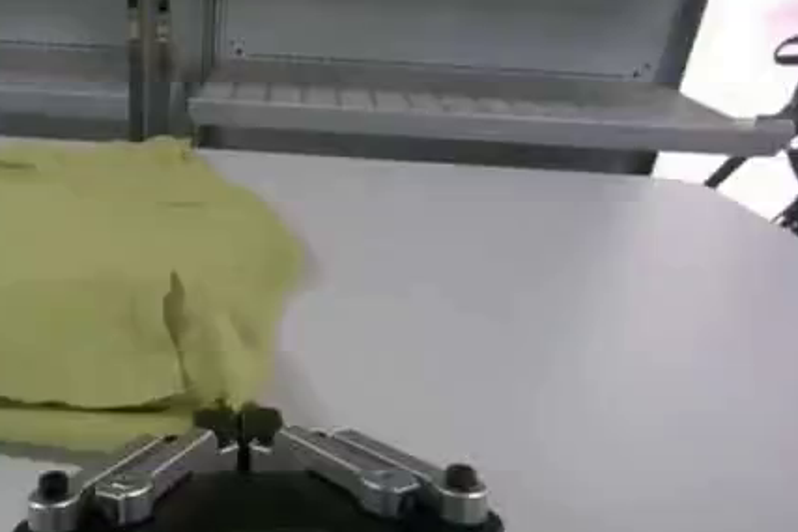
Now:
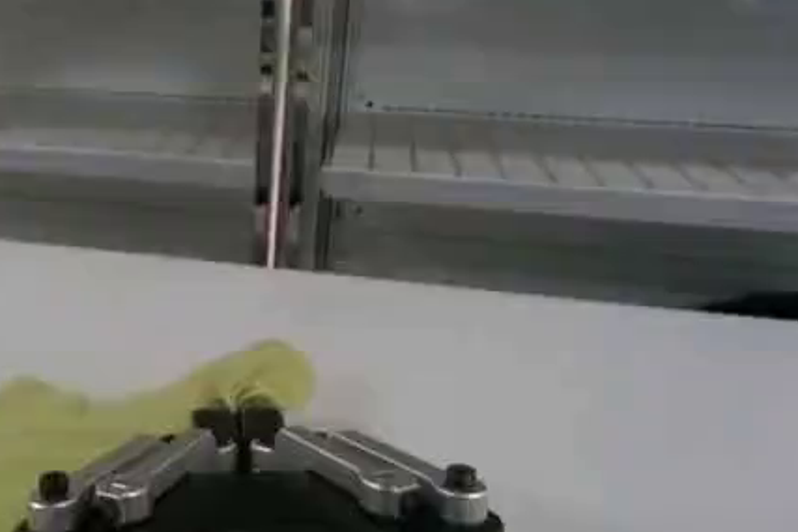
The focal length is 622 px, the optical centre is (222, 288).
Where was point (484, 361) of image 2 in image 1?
[256, 184]
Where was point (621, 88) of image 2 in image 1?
[443, 37]
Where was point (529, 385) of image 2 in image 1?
[280, 194]
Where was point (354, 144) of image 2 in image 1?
[221, 81]
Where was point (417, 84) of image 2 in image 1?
[278, 33]
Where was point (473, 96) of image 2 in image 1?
[326, 44]
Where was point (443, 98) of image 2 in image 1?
[301, 45]
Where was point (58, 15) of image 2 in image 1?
out of view
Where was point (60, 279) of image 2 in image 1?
out of view
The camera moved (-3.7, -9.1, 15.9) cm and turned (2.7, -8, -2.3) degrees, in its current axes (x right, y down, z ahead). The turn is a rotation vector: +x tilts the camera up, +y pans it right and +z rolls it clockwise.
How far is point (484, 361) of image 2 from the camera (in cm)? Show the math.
Match in image 1: (256, 184)
Lens distortion: small
With the camera's turn undone = (256, 184) rotated by (-2.7, 8, 2.3) degrees = (347, 216)
Parallax in y = 216 - 361 = -145 px
Pixels from centre = 216 - 288 = -72 px
Depth = (focal length * move down - pixels from centre * move ahead) / parallax = (622 * (-9.1) - (-72) * 15.9) / (-145) = (-5660.2 - (-1144.8)) / (-145) = -4515.4 / (-145) = 31.1 cm
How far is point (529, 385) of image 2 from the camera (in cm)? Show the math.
Match in image 1: (280, 194)
Lens distortion: small
With the camera's turn undone = (280, 194) rotated by (-2.7, 8, 2.3) degrees = (372, 226)
Parallax in y = 226 - 385 = -159 px
Pixels from centre = 226 - 288 = -62 px
Depth = (focal length * move down - pixels from centre * move ahead) / parallax = (622 * (-9.1) - (-62) * 15.9) / (-159) = (-5660.2 - (-985.8)) / (-159) = -4674.4 / (-159) = 29.4 cm
